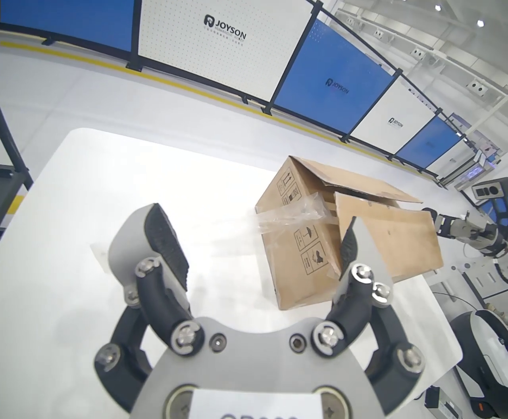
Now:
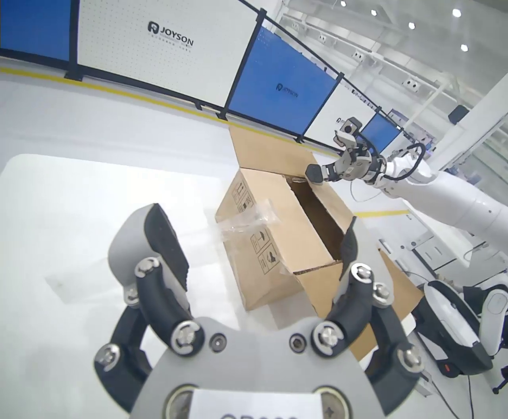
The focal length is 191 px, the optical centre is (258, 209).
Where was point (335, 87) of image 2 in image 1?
[392, 84]
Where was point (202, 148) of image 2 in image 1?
[244, 141]
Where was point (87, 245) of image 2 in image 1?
hidden
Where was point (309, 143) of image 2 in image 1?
[355, 143]
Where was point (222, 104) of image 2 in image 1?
[268, 99]
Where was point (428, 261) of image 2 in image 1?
[479, 287]
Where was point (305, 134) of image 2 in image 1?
[352, 133]
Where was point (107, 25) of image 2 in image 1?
[167, 18]
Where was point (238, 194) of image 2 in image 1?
[284, 185]
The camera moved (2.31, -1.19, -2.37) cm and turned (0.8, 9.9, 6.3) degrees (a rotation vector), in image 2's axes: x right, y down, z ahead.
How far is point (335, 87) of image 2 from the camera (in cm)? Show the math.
In image 1: (392, 84)
Lens distortion: too large to triangulate
Depth by eye ≈ 277.6 cm
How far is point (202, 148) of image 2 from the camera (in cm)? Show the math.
In image 1: (244, 141)
Lens distortion: small
With the camera's turn undone = (244, 141) rotated by (-0.8, -9.9, -6.3) degrees = (203, 146)
Shift in y = 146 - 148 = -2 px, too small to triangulate
Depth by eye ≈ 181.5 cm
